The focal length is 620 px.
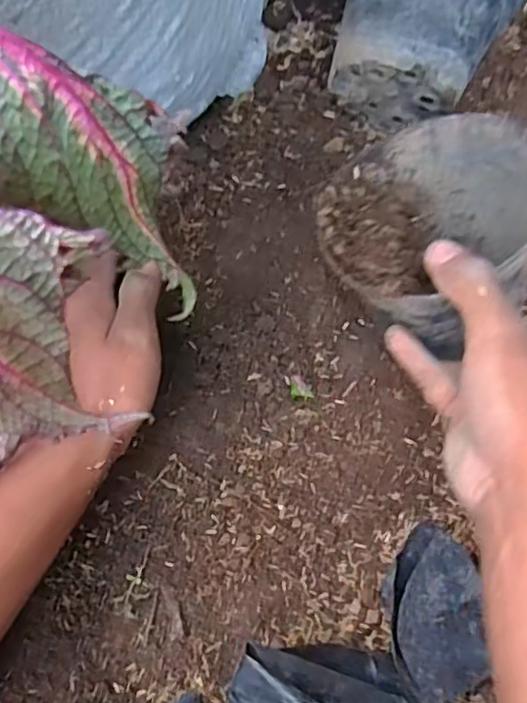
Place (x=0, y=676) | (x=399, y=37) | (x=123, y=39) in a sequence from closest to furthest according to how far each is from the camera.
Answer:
(x=123, y=39) → (x=0, y=676) → (x=399, y=37)

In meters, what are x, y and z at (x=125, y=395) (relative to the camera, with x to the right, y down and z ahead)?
(-0.079, 0.025, 0.350)

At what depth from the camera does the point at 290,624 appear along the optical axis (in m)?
0.391

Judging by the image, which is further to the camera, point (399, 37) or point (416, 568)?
point (399, 37)

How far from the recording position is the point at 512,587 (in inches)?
10.42

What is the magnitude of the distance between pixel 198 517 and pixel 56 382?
1.043 feet

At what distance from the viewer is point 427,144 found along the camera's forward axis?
1.393 ft

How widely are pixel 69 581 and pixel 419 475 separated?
247 mm

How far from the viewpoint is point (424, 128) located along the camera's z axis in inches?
16.53

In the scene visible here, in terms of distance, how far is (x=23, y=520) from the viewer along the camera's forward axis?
0.984 feet

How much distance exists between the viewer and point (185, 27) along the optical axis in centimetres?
35.2

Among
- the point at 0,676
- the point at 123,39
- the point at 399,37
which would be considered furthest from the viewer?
the point at 399,37

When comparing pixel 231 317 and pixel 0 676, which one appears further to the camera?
pixel 231 317

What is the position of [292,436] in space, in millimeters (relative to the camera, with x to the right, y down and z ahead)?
(20, 61, 436)

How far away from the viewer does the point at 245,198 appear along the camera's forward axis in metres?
0.497

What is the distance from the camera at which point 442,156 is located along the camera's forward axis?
42.6 cm

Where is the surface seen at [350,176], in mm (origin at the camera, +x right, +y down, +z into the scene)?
(55, -111, 424)

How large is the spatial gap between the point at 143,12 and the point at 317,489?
0.967 ft

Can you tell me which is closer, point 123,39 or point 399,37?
point 123,39

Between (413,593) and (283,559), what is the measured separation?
0.086 metres

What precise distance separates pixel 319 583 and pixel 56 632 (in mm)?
175

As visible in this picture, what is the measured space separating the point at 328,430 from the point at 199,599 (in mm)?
146

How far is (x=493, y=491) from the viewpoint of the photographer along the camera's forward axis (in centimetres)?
29.5
